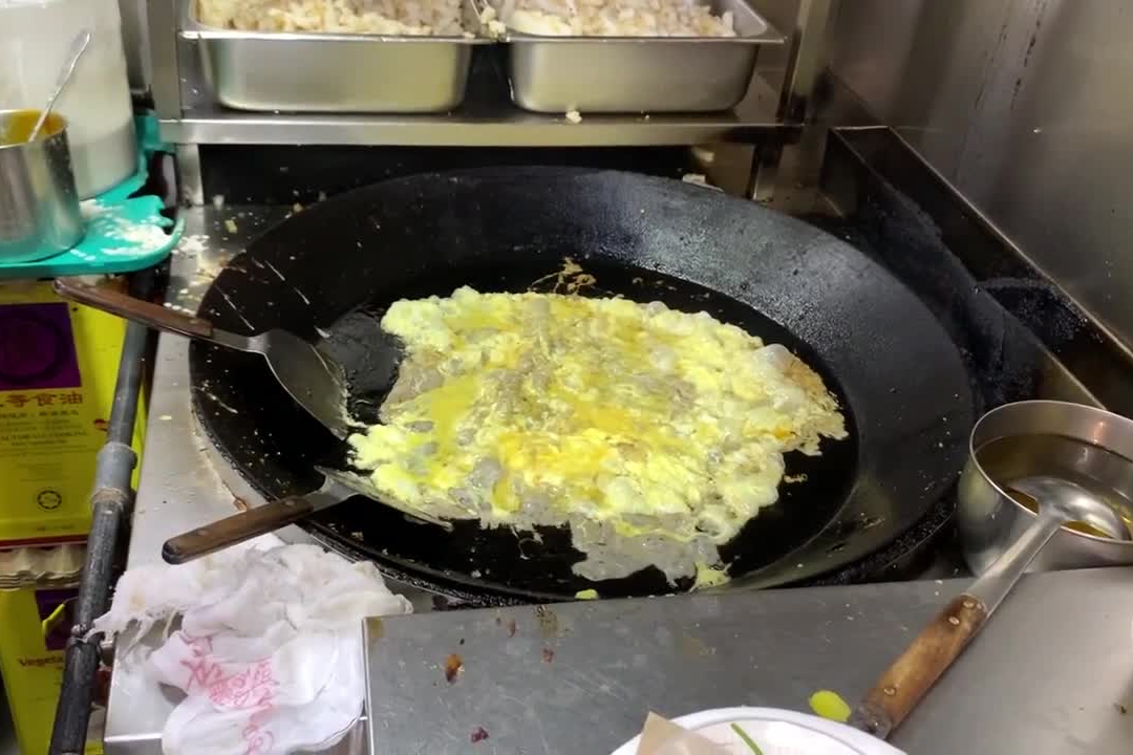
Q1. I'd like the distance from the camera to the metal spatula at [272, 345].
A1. 138.4 centimeters

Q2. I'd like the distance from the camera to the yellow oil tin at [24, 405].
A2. 162.3 centimeters

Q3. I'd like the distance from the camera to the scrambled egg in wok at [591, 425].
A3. 143.7 centimeters

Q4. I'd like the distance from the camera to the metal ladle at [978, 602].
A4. 101.6 centimeters

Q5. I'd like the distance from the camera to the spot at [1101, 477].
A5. 125.1 centimeters

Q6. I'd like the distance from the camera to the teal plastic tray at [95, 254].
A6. 151.6 centimeters

